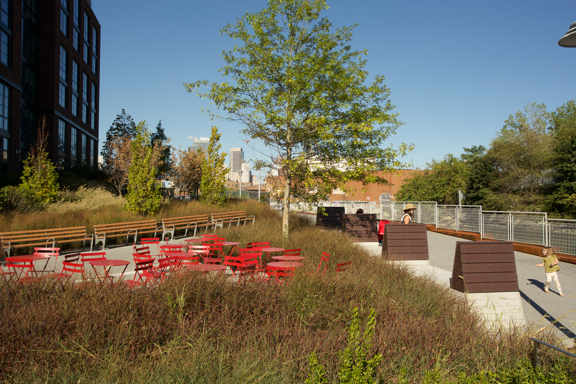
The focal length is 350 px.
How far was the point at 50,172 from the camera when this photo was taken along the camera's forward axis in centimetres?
1716

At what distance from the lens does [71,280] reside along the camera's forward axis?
15.2 ft

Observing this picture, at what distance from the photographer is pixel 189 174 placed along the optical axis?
1480 inches

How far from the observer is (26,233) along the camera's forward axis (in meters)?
10.2

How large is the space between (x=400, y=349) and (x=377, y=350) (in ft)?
0.83

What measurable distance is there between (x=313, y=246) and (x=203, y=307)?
488 centimetres

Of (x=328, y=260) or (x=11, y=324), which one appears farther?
(x=328, y=260)

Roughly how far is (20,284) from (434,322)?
5.14m

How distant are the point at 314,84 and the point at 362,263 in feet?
18.6

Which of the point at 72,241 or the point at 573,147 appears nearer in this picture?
the point at 72,241

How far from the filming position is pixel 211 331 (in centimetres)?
369

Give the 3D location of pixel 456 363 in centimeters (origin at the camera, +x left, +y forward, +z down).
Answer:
(-173, 364, 176)

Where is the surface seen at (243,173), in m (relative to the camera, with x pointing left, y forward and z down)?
(5.25, 41.44, -2.14)

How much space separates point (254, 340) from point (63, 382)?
163 cm

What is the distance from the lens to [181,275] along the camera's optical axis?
4.59 m

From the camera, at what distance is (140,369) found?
2.98 meters

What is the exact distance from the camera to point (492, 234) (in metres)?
15.9

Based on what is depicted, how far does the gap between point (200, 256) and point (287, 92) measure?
18.6 ft

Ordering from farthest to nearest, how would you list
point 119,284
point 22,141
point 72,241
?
point 22,141 > point 72,241 > point 119,284

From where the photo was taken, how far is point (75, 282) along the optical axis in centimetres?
448

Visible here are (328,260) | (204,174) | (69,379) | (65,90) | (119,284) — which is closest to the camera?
(69,379)

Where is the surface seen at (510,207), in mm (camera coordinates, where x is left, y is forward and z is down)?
(-19122, 30453, 1340)

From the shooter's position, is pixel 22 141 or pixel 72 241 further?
pixel 22 141
